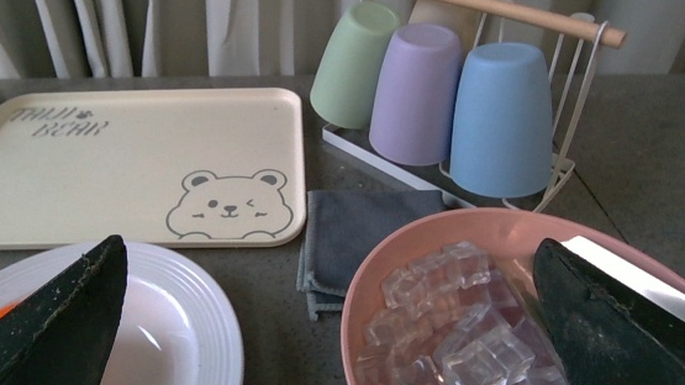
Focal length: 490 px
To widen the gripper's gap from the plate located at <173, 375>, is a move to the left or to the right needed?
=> right
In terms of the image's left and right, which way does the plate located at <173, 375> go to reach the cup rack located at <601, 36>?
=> right
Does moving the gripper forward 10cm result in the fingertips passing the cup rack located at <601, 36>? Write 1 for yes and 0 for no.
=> 0
